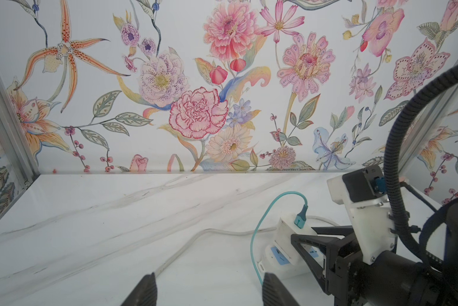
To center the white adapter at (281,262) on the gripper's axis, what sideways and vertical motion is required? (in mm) Right 120 millimeters, down 190 millimeters.
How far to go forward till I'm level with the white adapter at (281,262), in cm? 17 centimeters.
